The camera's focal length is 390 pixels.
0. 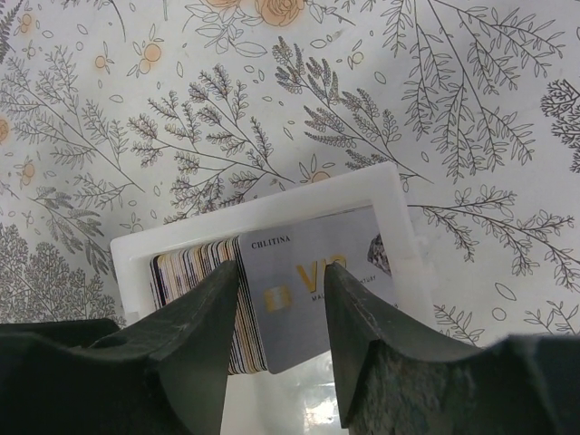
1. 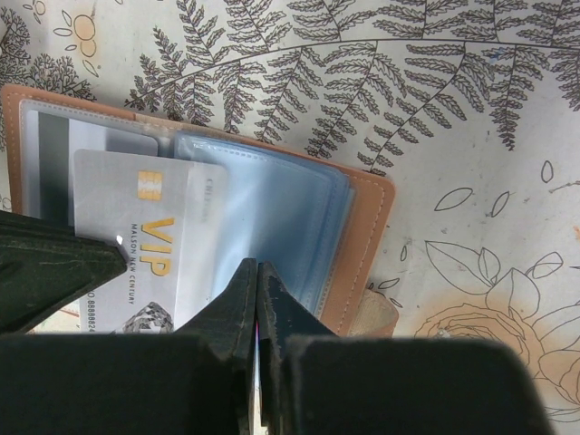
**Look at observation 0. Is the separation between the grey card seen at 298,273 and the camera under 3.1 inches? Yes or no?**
No

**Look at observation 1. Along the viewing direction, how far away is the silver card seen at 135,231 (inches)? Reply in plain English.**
5.7 inches or so.

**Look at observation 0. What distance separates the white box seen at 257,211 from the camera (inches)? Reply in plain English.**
Roughly 5.5 inches.

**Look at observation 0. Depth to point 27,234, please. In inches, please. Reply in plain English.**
Around 11.2 inches.

